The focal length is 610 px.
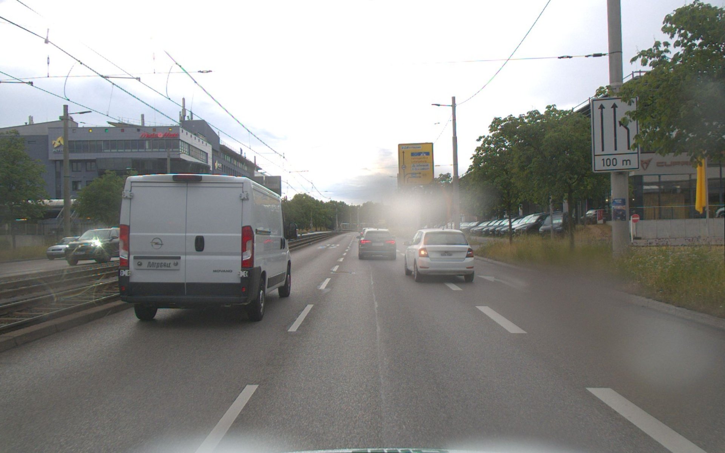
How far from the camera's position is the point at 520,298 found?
13.2 m

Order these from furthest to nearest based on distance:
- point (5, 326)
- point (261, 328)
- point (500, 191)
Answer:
point (500, 191), point (5, 326), point (261, 328)

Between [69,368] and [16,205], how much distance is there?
42.0 m

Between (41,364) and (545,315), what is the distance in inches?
303

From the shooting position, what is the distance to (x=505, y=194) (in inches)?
1224

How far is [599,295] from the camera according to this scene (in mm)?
13578

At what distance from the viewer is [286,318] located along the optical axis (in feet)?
33.3

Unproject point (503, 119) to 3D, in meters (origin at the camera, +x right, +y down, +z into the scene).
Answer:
(4.72, -3.46, 21.30)

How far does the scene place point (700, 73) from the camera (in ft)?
37.4

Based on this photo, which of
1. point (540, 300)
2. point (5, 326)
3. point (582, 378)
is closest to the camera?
point (582, 378)

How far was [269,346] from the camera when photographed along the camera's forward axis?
308 inches

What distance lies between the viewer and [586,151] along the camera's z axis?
20416 millimetres

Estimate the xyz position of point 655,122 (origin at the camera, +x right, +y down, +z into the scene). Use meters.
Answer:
(5.80, -1.92, 12.31)

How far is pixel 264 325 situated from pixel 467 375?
322 centimetres

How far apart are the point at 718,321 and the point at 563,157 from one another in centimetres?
1071

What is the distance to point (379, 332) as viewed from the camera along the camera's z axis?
8887 mm

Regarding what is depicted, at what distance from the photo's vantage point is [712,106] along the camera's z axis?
36.3 feet

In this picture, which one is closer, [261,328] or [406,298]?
[261,328]

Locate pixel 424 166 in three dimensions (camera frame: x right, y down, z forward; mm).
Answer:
(5212, -4961, 56667)

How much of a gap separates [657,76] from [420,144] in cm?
4565

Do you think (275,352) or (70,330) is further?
(70,330)

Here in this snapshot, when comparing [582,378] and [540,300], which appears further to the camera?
[540,300]

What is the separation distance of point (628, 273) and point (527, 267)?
649cm
